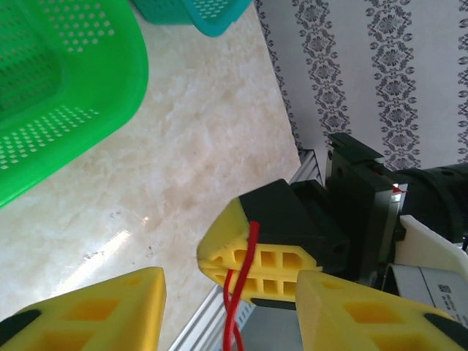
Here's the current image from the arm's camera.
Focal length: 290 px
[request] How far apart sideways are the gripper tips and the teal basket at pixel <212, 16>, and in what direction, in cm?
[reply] left: 2.3
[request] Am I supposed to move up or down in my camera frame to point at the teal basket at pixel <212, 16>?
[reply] up
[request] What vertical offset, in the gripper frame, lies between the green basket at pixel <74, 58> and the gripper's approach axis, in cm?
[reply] up: 5.4
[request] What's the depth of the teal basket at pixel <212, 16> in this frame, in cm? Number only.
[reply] 33.0
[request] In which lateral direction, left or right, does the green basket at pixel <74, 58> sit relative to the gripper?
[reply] left
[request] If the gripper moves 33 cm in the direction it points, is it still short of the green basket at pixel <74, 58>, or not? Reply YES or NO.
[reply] NO
